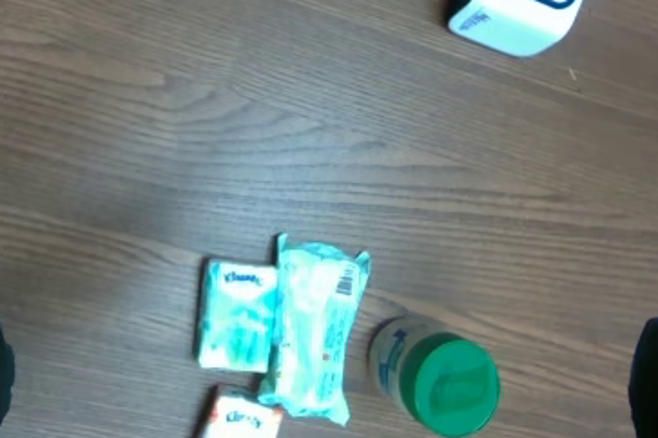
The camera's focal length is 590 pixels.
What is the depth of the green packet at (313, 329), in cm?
42.2
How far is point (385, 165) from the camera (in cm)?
48.9
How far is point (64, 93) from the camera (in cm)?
42.9
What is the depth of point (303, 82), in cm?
47.8
